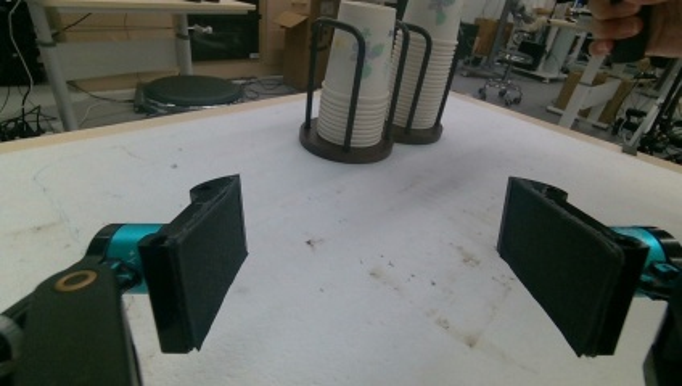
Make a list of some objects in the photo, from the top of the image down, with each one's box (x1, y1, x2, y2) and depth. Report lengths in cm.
1. white desk: [27, 0, 254, 130]; 174.2 cm
2. cardboard box: [275, 0, 339, 90]; 250.5 cm
3. white paper cup: [325, 0, 396, 96]; 31.3 cm
4. cardboard box: [475, 18, 513, 56]; 371.8 cm
5. white desk: [515, 19, 589, 84]; 383.0 cm
6. black office chair: [478, 50, 532, 106]; 340.4 cm
7. cardboard box: [555, 71, 634, 124]; 301.8 cm
8. black round stool: [135, 76, 243, 114]; 106.8 cm
9. white desk: [0, 95, 682, 386]; 23.4 cm

